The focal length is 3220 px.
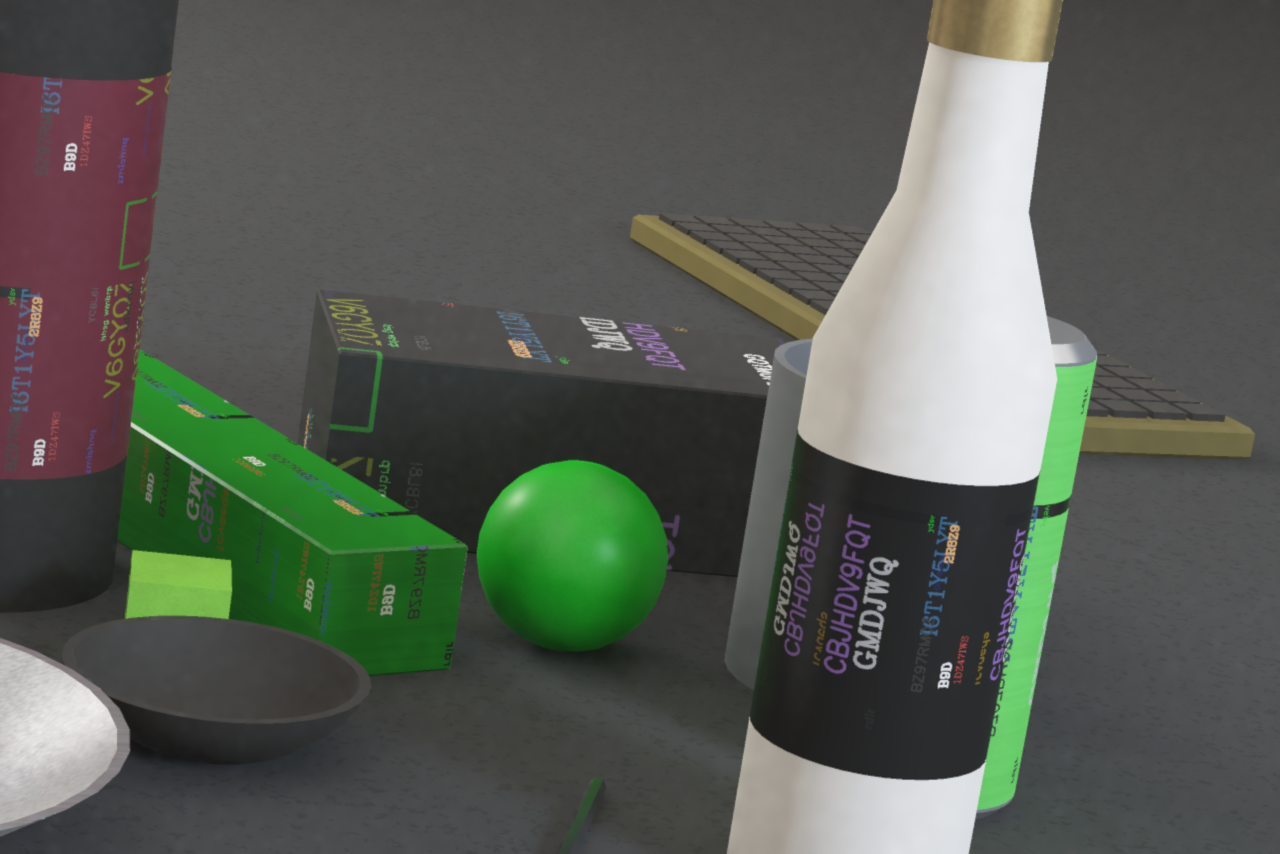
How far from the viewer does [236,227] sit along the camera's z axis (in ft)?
4.870

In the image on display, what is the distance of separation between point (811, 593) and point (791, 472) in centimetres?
3.2

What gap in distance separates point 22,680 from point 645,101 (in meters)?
1.273

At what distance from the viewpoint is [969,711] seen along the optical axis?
0.783m

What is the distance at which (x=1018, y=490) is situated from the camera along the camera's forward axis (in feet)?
2.533

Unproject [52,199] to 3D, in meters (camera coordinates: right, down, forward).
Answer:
(-0.163, -0.063, 0.892)

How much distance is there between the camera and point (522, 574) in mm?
935

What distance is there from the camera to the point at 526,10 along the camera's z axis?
2.395 m

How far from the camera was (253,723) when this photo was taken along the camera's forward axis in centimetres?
80.8

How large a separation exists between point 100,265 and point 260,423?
0.119 m

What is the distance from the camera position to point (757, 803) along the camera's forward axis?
0.797 m

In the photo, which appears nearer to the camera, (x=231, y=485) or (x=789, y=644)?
(x=789, y=644)

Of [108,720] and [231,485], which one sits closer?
[108,720]

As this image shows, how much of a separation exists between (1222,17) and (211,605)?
239.3cm

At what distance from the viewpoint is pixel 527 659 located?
950 millimetres

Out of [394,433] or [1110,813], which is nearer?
[1110,813]

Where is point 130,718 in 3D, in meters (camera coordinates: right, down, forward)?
(-0.128, 0.073, 0.812)
